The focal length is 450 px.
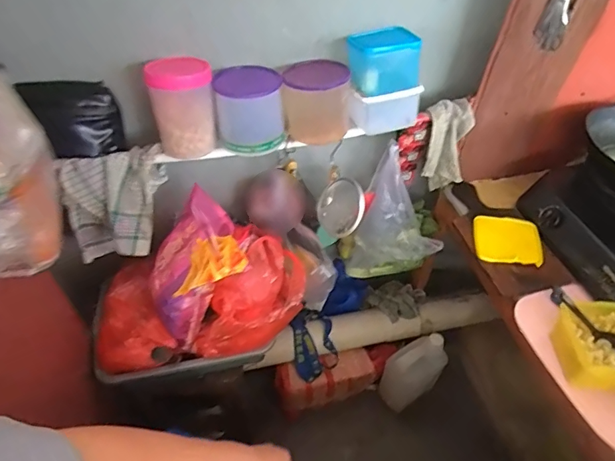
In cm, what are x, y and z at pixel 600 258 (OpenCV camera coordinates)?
(61.2, 5.9, 94.1)

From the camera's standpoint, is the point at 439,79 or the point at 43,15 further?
the point at 439,79

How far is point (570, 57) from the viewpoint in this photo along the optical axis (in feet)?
3.215

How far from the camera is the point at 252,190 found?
3.789ft

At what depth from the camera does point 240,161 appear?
1021 mm

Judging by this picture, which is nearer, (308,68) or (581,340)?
(581,340)

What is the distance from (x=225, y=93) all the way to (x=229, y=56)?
149mm

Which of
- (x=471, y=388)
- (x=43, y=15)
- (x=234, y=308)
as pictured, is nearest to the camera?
(x=43, y=15)

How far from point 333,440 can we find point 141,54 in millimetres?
1323

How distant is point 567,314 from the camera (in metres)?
0.827

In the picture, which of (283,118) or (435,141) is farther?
(435,141)

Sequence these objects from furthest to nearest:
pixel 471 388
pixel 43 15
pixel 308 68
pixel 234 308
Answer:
1. pixel 471 388
2. pixel 234 308
3. pixel 308 68
4. pixel 43 15

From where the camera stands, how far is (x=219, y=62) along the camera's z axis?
100.6cm

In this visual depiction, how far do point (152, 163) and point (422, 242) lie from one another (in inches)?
27.39

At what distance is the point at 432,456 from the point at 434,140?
1.025 metres

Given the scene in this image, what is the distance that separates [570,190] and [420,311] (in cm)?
56.5

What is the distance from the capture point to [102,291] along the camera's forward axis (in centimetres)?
118.7

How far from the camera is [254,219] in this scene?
1.180 m

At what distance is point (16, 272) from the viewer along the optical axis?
59.0 centimetres

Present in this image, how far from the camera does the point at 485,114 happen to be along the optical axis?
3.452 feet

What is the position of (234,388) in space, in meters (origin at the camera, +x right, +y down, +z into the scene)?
(-0.241, 0.522, 1.492)

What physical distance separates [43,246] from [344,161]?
80.9 cm

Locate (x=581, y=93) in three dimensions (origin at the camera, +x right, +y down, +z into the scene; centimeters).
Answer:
(65.4, -32.6, 107.2)
